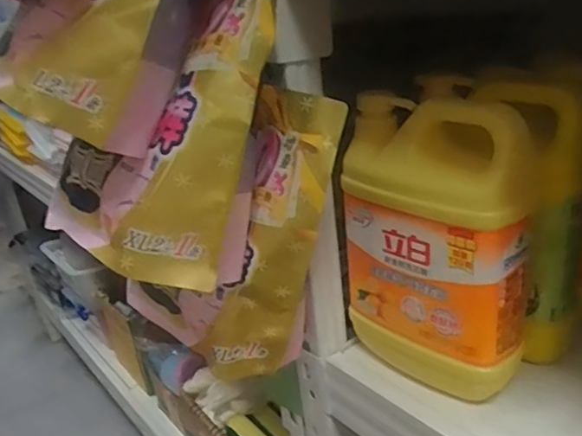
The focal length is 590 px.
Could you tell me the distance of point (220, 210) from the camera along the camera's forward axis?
0.381m

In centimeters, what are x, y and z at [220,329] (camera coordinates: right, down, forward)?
(-5.4, 8.6, 46.1)

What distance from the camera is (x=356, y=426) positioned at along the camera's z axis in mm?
522

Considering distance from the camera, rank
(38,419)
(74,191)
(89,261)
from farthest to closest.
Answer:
(38,419), (89,261), (74,191)

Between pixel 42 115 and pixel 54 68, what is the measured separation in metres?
0.029

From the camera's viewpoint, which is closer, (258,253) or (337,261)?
(258,253)

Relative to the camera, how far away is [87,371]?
1613 millimetres

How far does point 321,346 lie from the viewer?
0.521 metres

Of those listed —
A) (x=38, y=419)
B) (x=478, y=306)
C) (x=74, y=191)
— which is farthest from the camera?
(x=38, y=419)

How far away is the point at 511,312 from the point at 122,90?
300 mm

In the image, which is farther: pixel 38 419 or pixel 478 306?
pixel 38 419

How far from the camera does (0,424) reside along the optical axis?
1500 millimetres

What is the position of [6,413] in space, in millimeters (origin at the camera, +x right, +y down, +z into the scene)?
(-709, 487, 1512)

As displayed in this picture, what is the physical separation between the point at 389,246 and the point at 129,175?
19.5 centimetres

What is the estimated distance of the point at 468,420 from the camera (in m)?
0.436

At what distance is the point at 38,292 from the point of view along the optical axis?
5.787 ft

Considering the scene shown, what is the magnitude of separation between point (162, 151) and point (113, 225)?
6.6 centimetres

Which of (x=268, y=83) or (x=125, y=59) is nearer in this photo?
(x=125, y=59)

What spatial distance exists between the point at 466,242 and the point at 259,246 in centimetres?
14.5

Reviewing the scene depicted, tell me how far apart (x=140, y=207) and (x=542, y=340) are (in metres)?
0.323

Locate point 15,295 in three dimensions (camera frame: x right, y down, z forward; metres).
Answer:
(-0.887, 0.250, 1.952)

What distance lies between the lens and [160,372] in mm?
1076

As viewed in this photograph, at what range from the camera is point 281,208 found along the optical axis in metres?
0.420
